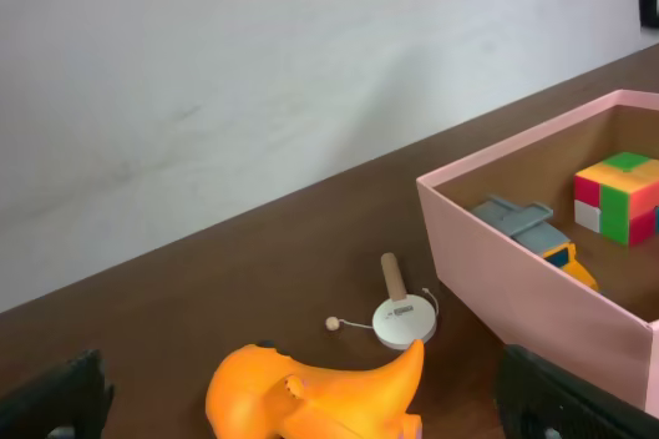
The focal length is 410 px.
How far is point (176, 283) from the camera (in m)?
0.519
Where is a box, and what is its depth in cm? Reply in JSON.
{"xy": [618, 334], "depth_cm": 17.6}
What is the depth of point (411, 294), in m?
0.342
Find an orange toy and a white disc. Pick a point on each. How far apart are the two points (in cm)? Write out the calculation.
Orange toy: pixel (277, 398), depth ≈ 23.6 cm
White disc: pixel (405, 318), depth ≈ 32.3 cm
Difference across the image ≈ 10.0 cm
Depth difference = 32.3 − 23.6 = 8.7 cm
Straight-line distance = √(difference across the image² + depth difference²) = √(10.0² + 8.7²) = 13.3 cm
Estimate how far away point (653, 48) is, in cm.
63.1
